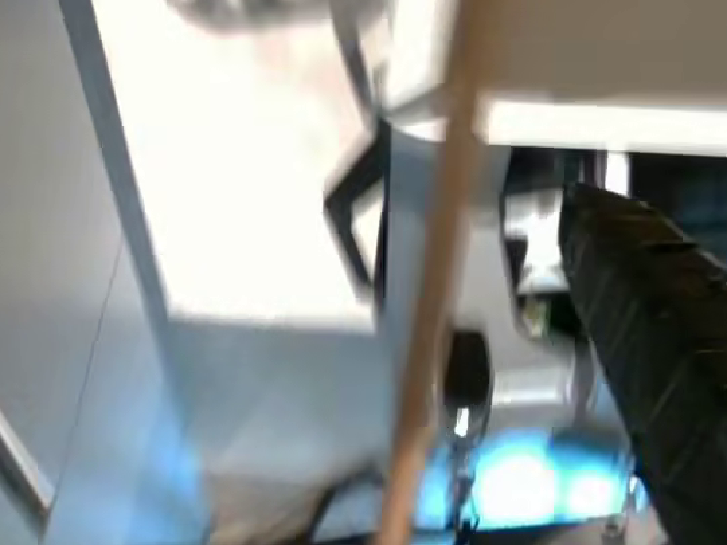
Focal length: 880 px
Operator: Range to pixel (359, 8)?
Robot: 32.9 inches
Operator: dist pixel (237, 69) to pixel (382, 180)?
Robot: 11.6 inches
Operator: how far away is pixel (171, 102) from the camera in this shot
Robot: 37.0 inches
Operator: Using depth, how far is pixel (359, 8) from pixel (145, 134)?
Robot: 11.7 inches
